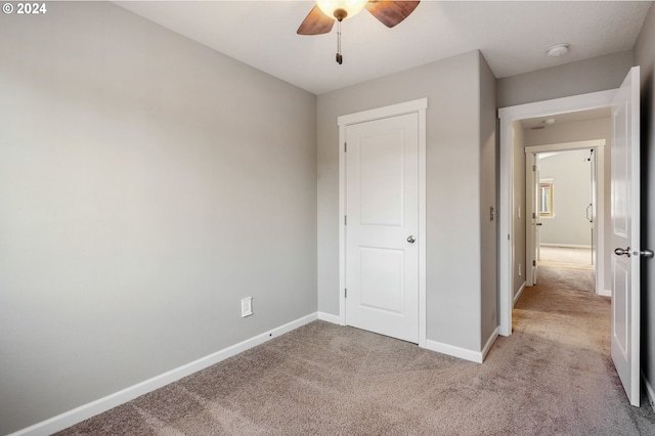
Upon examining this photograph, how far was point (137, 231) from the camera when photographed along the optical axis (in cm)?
205

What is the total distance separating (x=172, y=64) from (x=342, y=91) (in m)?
1.63

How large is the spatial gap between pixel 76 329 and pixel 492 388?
8.45ft

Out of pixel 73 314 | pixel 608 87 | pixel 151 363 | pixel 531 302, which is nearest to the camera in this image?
pixel 73 314

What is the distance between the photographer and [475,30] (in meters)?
2.20

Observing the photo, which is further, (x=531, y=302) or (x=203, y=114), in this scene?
(x=531, y=302)

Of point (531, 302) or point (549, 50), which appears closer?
point (549, 50)

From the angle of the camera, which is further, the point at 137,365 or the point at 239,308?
the point at 239,308

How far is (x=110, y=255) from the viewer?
193 cm

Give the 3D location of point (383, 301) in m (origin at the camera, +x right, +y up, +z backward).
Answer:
(0.53, -0.79, -3.06)

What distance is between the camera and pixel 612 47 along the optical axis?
2447 millimetres

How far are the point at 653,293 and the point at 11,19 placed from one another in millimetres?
3741

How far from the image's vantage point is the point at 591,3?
1.92 metres

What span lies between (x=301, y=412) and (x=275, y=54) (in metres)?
2.56

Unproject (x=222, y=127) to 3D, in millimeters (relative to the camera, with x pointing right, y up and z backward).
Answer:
(-832, 719, -2551)

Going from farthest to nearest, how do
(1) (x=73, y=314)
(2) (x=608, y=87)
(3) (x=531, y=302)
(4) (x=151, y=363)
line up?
(3) (x=531, y=302) > (2) (x=608, y=87) > (4) (x=151, y=363) > (1) (x=73, y=314)

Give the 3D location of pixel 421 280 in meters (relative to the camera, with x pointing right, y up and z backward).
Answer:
(0.82, -0.55, -2.80)

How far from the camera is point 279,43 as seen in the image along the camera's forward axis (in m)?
2.40

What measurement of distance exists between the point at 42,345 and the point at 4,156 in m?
0.98

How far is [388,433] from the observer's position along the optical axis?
171 cm

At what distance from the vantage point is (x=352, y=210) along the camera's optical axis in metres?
3.23

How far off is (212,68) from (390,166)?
5.54 ft

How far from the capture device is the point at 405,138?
9.40ft
